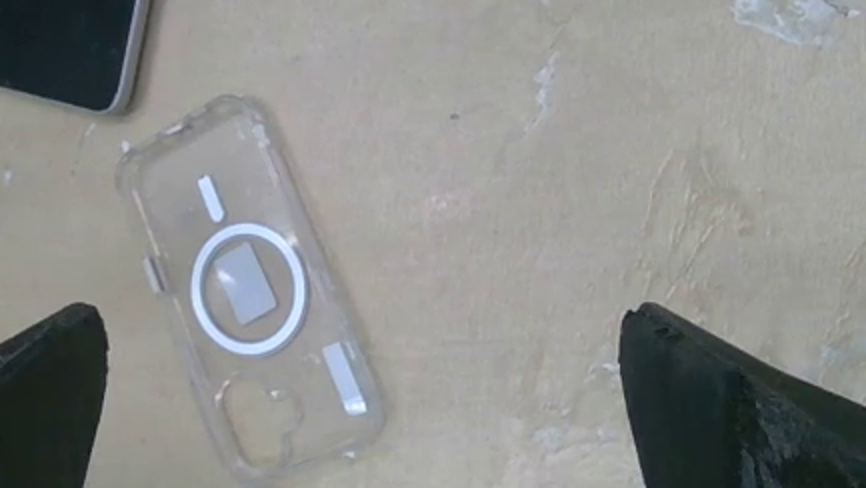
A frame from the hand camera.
- To move the case at 235,261 away from the middle of the image, do I slide it right or left?
= left
- Does the phone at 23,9 lie within pixel columns width / 2 to width?
= no
